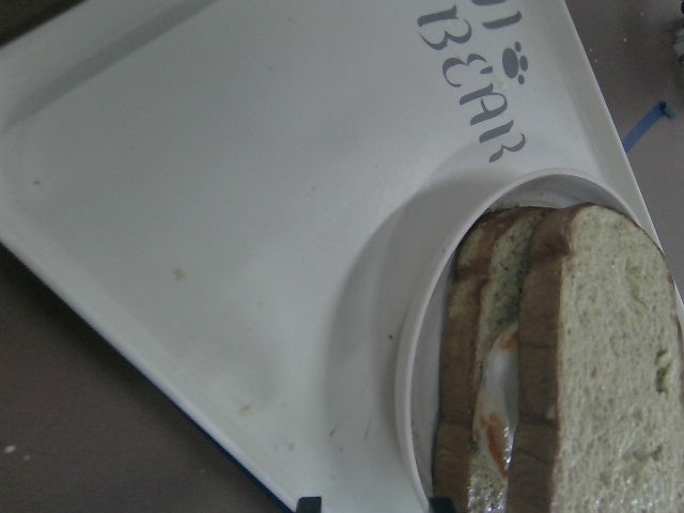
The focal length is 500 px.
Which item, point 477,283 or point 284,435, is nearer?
point 284,435

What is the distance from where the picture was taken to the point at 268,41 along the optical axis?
18.9 centimetres

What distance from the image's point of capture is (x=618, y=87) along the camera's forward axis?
1.022ft

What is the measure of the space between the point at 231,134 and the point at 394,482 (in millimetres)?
170

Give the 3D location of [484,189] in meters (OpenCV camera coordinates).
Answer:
(0.073, -0.036, 0.254)

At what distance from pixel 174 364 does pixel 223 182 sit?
67 millimetres

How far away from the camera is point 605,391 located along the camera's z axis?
0.691ft

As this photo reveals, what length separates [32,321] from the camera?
0.505 feet

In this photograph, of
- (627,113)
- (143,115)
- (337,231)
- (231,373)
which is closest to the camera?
(143,115)

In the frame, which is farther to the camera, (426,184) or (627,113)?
(627,113)

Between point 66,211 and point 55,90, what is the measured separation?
37mm

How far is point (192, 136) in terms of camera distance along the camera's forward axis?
0.175 metres

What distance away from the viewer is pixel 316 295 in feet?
0.671

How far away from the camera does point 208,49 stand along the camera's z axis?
0.177 meters

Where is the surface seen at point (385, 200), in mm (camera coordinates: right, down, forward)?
(19, -26, 221)

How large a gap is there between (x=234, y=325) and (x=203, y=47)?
10.1 centimetres

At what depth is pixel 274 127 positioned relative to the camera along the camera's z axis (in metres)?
0.191

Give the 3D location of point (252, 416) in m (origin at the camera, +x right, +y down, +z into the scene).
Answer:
(-0.035, 0.060, 0.192)

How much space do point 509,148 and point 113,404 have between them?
0.218 meters

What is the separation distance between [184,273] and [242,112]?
63 mm

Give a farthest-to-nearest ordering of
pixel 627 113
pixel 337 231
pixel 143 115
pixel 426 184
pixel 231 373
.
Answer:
pixel 627 113
pixel 426 184
pixel 337 231
pixel 231 373
pixel 143 115

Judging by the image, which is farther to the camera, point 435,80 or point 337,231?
point 435,80

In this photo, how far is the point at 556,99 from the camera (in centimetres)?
28.1
